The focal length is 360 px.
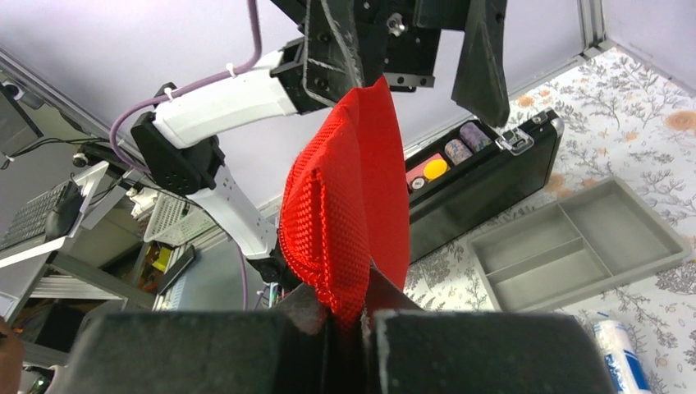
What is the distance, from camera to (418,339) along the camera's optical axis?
1.27 inches

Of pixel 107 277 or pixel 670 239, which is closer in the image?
pixel 670 239

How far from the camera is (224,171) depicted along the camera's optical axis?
543 millimetres

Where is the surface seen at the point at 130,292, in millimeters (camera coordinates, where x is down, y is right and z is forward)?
(609, -1471, 2338)

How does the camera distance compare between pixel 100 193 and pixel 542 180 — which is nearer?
pixel 542 180

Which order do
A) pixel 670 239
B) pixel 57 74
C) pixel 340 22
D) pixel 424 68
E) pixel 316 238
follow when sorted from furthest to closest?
pixel 57 74
pixel 670 239
pixel 424 68
pixel 340 22
pixel 316 238

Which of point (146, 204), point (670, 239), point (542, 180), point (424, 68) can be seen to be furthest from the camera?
point (146, 204)

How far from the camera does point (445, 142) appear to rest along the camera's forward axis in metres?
0.75

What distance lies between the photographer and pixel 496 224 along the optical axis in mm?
602

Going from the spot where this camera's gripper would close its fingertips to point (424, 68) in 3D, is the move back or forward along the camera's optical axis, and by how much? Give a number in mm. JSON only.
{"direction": "forward", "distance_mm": 144}

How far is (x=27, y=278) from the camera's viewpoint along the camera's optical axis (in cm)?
193.8

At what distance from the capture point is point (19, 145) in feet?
2.21

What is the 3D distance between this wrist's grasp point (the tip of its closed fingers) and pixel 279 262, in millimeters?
553

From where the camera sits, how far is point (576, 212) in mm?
543

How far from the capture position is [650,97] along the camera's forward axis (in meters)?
0.59

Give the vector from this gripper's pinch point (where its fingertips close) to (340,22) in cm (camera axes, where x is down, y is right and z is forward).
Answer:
(-12.8, -0.6, 6.7)

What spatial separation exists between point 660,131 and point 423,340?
28.07 inches

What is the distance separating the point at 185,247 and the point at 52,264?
1.51 m

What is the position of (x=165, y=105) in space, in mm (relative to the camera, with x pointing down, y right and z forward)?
(-116, -226, 428)

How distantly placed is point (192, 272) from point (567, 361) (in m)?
1.15

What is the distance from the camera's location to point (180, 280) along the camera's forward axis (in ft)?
3.46

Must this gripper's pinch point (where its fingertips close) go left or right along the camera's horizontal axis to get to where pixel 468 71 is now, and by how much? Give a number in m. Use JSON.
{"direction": "right", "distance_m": 0.086}

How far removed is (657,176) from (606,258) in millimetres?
151

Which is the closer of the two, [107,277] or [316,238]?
[316,238]

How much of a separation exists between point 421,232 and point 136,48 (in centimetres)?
66.7

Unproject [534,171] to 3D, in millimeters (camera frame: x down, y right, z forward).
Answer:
(-39, 245, 472)

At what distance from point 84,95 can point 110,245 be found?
8.118 ft
